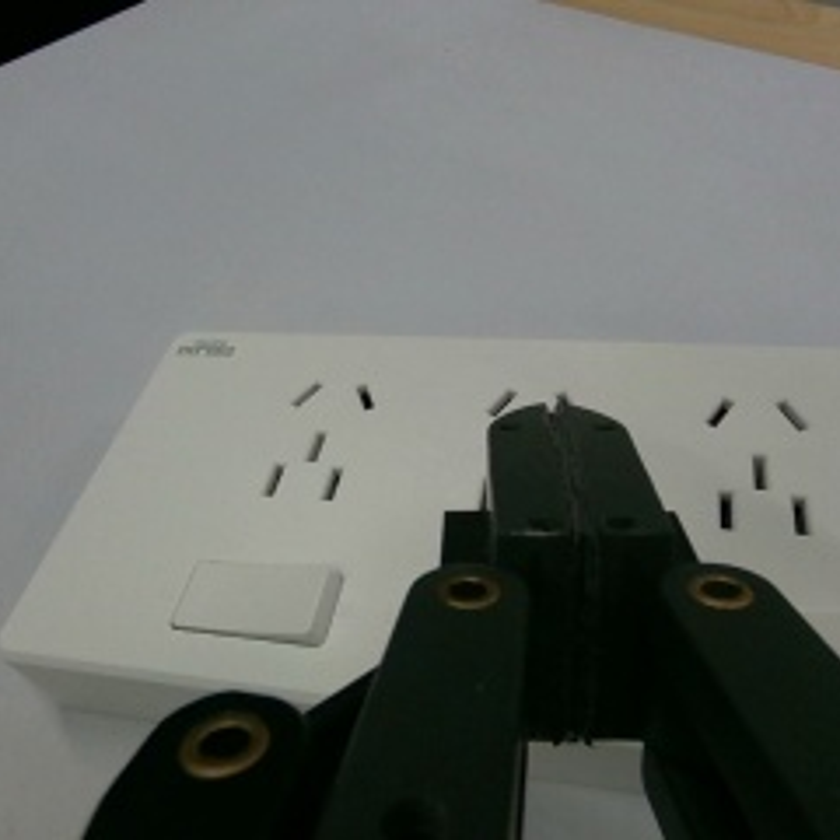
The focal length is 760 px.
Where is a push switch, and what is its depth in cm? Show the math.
Position in the image: (260, 603)
Edges: (252, 639), (261, 566)
Span in pixels = sqrt((261 - 252)^2 + (639 - 566)^2) = 74 px
Real span: about 1.3 cm
Distance = focal length * real span / span in pixels = 760 * 1.3 / 74 = 13.4 cm
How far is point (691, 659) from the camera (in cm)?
6.4
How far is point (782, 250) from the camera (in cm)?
21.7
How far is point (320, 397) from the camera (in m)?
0.167
